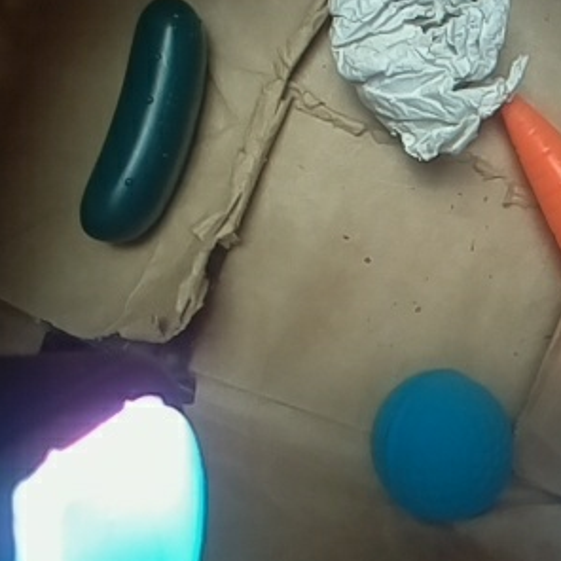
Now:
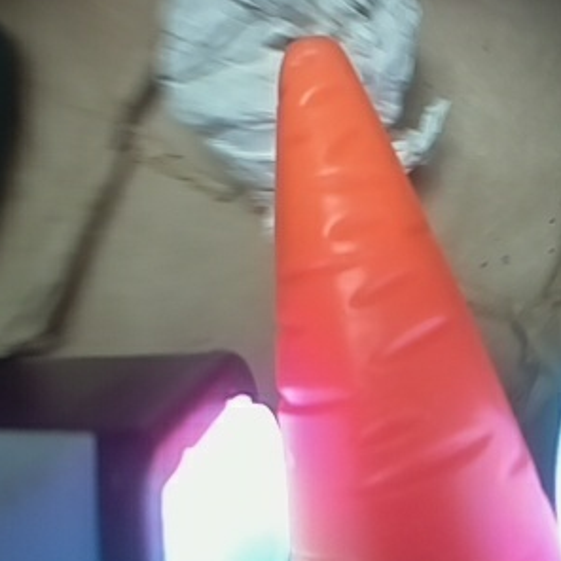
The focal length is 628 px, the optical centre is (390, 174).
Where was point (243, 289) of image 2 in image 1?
[377, 196]
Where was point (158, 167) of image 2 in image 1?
[308, 112]
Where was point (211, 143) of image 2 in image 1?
[366, 89]
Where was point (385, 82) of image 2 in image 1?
[488, 44]
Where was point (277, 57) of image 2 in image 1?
[414, 29]
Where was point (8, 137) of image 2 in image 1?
[204, 93]
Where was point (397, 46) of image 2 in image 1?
[496, 20]
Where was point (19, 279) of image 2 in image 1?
[216, 194]
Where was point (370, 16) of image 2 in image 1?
[477, 0]
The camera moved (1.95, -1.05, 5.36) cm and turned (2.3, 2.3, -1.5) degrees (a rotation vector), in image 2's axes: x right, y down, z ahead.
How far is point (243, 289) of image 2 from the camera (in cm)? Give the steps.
Same point in image 1: (377, 196)
Lens distortion: small
Without the rotation = (377, 196) rotated by (-2.3, -2.3, 1.5) degrees = (351, 221)
Disparity in x = 351 − 243 = 108 px
Pixels from centre = 351 − 390 = -39 px
Depth = (focal length × move right − pixels from centre × move ahead) / disparity = (628 × 1.95 − (-39) × 5.36) / 108 = (1224.6 − (-209.04)) / 108 = 1433.64 / 108 = 13.3 cm
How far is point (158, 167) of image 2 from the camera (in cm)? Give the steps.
Same point in image 1: (308, 112)
Lens distortion: small
Without the rotation = (308, 112) rotated by (-2.3, -2.3, 1.5) degrees = (284, 135)
Disparity in x = 284 − 158 = 126 px
Pixels from centre = 284 − 390 = -106 px
Depth = (focal length × move right − pixels from centre × move ahead) / disparity = (628 × 1.95 − (-106) × 5.36) / 126 = (1224.6 − (-568.16)) / 126 = 1792.76 / 126 = 14.2 cm
